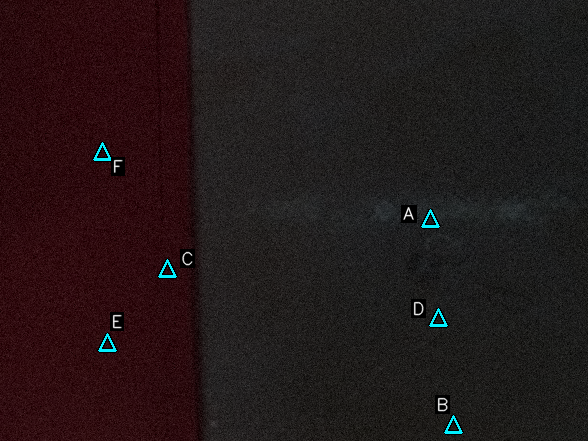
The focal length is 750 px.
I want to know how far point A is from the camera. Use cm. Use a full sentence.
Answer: The photo places point A at a depth of 10.2 cm.
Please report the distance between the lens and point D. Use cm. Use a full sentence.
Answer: The depth of point D is 10.2 cm.
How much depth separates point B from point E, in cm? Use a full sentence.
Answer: With point B set to zero depth, point E sits at 2.3 cm.
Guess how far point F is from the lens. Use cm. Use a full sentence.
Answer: Measured from the camera, point F is 12.4 cm away.
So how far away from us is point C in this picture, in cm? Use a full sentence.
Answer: In this image, the depth of point C is roughly 11.9 cm.
